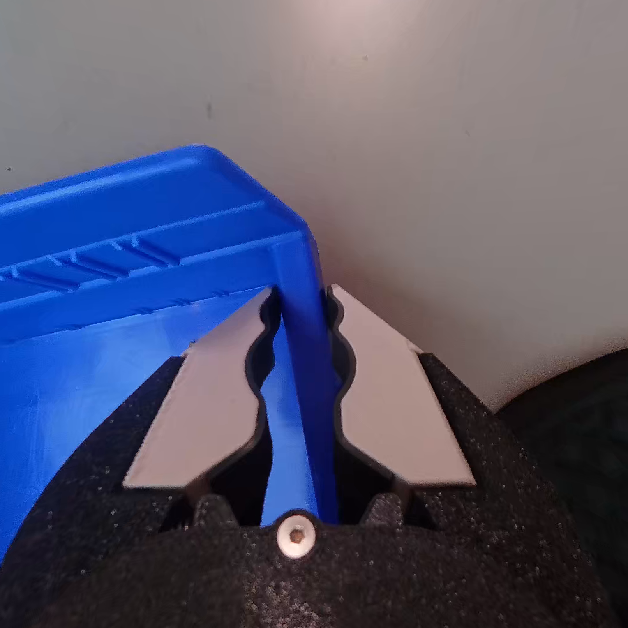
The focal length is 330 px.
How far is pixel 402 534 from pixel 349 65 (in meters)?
0.21

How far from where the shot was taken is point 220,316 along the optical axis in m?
0.18

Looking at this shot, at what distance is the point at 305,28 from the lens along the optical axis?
0.19m

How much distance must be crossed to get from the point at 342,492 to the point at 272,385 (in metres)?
0.07

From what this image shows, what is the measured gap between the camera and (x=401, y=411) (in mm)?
78

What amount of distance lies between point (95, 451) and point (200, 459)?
0.02m

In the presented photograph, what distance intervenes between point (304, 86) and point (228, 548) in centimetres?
21.1

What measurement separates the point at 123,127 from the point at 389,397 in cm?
22.2

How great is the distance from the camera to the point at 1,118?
8.44 inches

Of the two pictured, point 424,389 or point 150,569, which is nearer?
point 150,569

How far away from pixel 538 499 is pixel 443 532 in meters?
0.02

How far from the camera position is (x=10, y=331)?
0.597 feet

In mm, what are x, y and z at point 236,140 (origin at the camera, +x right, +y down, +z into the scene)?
(-44, -97, 190)

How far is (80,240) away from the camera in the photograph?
107 millimetres

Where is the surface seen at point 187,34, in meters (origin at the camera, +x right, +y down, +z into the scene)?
(-0.074, -0.163, 0.199)

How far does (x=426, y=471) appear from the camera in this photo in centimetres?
6.5

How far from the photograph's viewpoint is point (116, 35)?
206 millimetres

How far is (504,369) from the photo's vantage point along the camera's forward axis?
160mm

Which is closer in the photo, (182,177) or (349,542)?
(349,542)

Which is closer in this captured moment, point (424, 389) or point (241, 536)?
point (241, 536)

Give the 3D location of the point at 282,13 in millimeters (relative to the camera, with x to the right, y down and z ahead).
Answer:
(-18, -167, 191)
